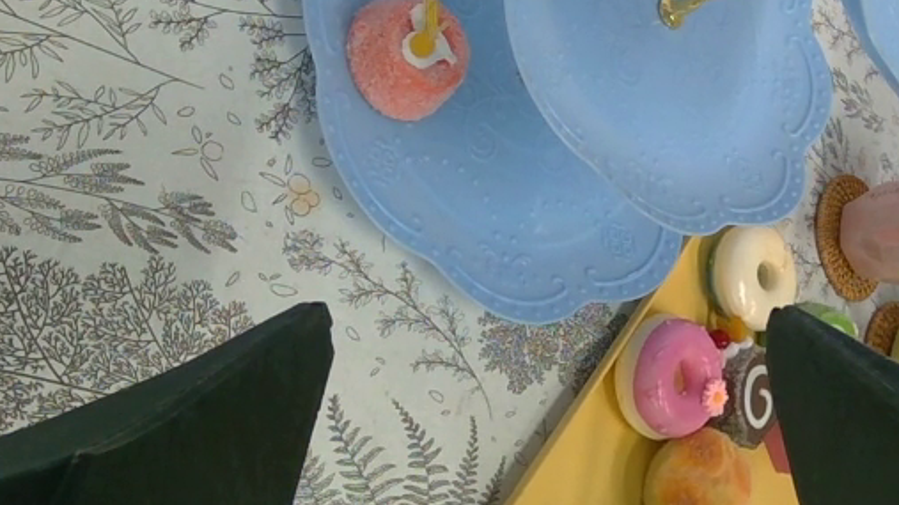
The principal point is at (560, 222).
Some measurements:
Relative to the camera, where is the pink doughnut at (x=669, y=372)? Axes are x right, y down, z forward; units are centimeters.
(5.8, 8.0, 40.6)
